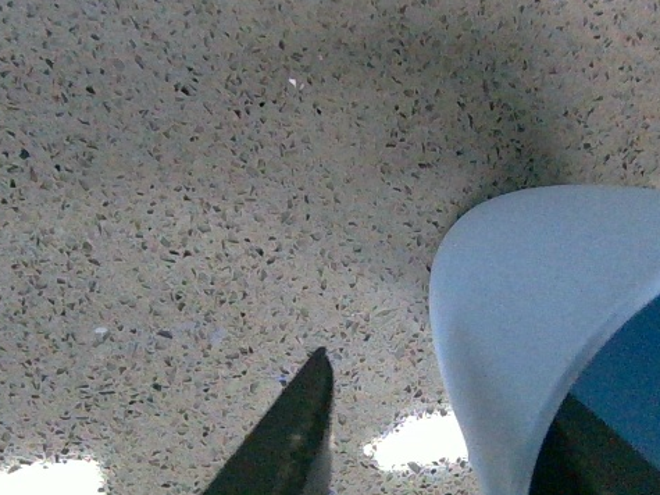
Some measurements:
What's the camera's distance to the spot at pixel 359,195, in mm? 166 mm
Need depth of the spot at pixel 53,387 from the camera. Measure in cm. 16.3 cm
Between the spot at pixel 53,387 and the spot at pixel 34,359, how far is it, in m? 0.010 m
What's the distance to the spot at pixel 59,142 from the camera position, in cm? 15.7 cm
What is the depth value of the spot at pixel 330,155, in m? 0.164 m
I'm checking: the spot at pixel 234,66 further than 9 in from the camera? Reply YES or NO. NO
